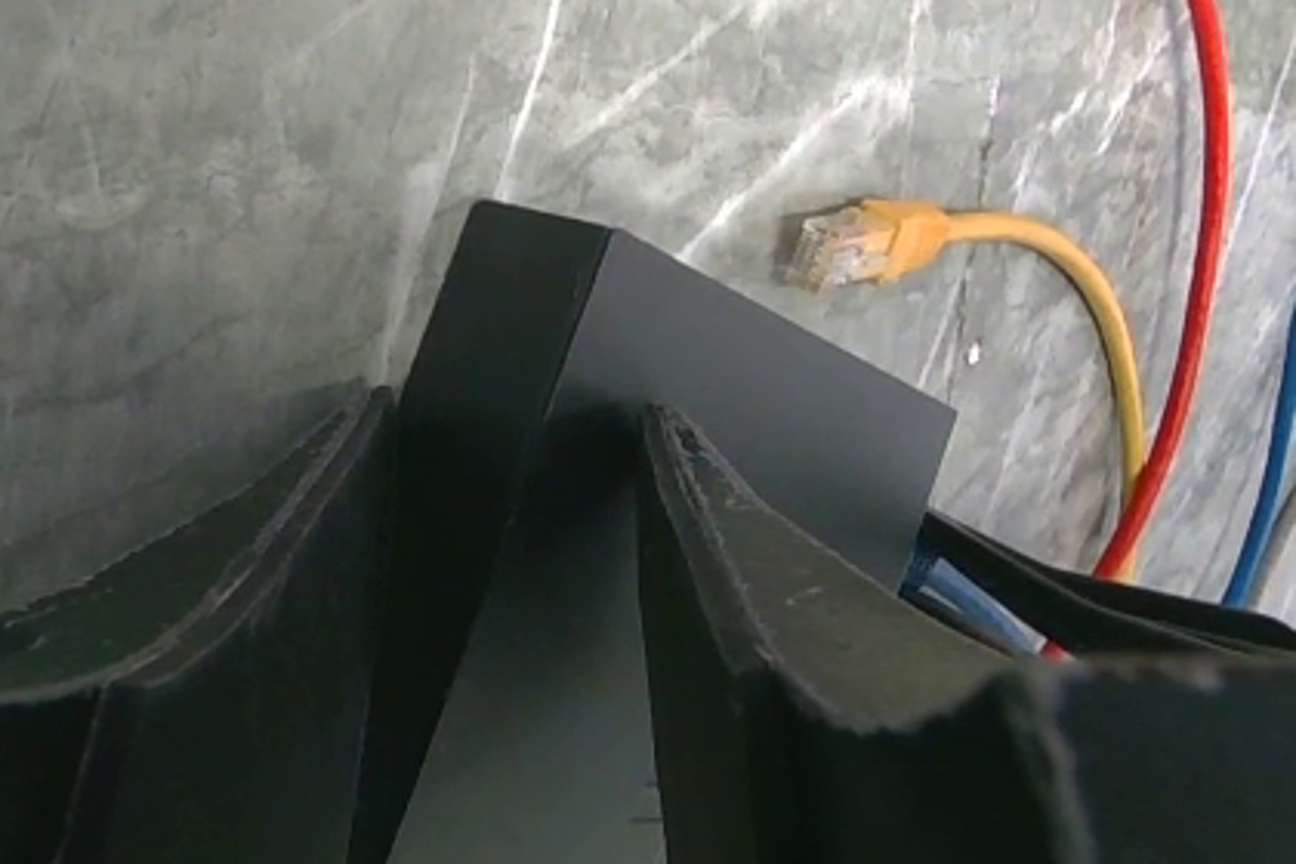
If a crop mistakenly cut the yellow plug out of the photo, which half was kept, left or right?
Left.
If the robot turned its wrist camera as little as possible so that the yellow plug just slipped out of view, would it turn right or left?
Left.
